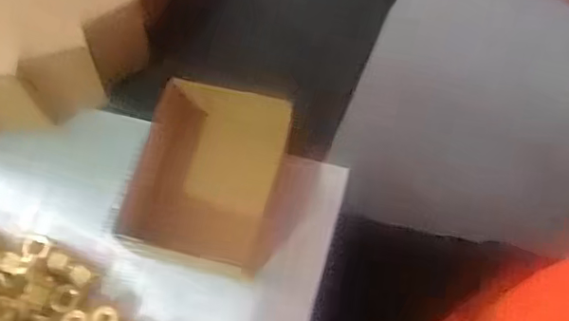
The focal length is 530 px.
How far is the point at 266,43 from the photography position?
62.9cm

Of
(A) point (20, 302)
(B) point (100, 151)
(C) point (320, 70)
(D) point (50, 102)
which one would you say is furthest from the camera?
(C) point (320, 70)

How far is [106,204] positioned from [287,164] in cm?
17.7

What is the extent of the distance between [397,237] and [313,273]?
0.21m

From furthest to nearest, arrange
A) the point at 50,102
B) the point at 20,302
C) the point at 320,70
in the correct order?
the point at 320,70
the point at 50,102
the point at 20,302

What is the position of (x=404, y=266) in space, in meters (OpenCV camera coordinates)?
(0.148, 0.130, 0.652)

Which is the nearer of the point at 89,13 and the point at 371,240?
the point at 89,13

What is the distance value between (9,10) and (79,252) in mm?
214

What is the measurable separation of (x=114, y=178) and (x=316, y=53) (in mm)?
275

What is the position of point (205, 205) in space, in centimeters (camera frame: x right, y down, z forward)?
(-7.6, 4.3, 50.9)

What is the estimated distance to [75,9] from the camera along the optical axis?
0.45 metres

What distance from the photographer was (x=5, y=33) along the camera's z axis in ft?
1.42

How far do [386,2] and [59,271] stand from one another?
0.45 m

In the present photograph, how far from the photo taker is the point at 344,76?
630mm

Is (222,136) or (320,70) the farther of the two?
(320,70)

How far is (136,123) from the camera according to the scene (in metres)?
0.54

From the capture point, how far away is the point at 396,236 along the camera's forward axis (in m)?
0.66

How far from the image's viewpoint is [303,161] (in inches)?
20.31

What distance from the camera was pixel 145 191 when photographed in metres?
0.50

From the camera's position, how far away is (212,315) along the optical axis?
467 mm

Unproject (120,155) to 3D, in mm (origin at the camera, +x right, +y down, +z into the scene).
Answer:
(-164, -5, 532)

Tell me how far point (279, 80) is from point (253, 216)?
196 millimetres
